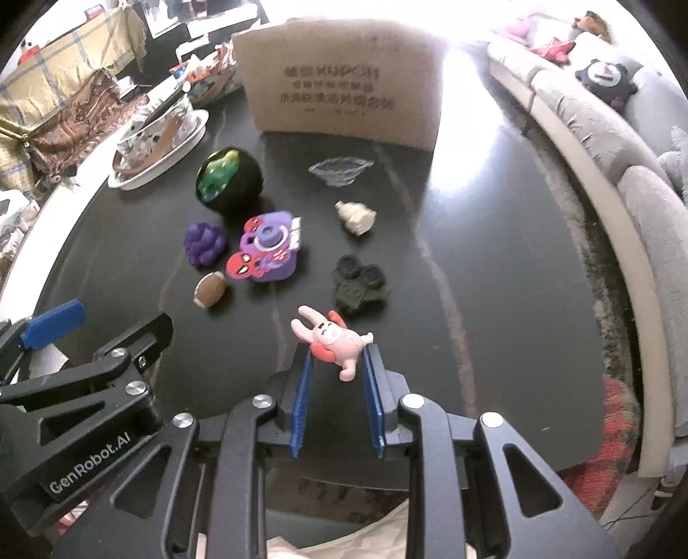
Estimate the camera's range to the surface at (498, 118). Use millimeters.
307 mm
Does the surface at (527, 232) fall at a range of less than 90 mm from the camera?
no
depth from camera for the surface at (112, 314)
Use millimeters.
197 mm
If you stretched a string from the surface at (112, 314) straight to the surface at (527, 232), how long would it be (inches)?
16.3 in
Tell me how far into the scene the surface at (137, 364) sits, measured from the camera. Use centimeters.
7.8 cm
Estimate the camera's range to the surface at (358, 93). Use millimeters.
223 mm
